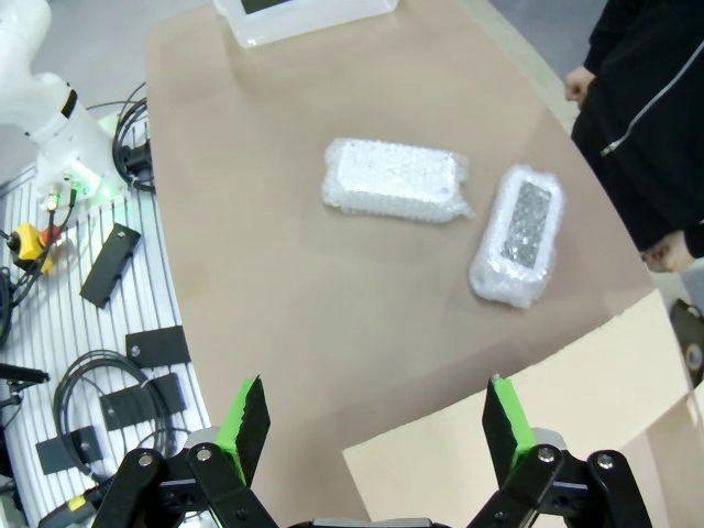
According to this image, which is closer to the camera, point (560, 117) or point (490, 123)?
point (490, 123)

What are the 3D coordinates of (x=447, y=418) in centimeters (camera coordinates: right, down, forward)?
(7.3, 11.3, 28.7)

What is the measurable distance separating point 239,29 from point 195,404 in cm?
58.7

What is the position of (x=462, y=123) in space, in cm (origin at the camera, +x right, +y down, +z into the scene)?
(15.8, -21.2, 52.8)

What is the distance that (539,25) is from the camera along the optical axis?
187.2 centimetres

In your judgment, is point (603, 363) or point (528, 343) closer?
point (603, 363)

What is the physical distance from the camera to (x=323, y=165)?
50.8 cm

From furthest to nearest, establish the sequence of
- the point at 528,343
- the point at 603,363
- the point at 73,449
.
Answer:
the point at 73,449
the point at 528,343
the point at 603,363

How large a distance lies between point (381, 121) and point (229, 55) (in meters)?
0.301

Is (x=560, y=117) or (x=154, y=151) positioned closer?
(x=154, y=151)

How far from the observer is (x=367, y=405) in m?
0.411

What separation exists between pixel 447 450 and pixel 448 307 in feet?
0.631

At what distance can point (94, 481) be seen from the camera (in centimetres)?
48.7

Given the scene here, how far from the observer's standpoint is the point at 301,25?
1.879 ft

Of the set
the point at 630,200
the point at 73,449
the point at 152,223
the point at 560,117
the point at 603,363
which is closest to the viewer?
the point at 603,363

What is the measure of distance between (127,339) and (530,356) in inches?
23.19

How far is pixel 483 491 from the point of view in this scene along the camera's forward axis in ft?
0.907

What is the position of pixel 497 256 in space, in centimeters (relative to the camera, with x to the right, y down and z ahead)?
(15.7, -1.7, 41.0)

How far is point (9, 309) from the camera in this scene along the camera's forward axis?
547 millimetres

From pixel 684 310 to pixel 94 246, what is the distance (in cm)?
202.0

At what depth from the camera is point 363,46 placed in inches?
22.98

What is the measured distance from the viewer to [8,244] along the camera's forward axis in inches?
21.34

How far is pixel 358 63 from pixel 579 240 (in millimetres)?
421
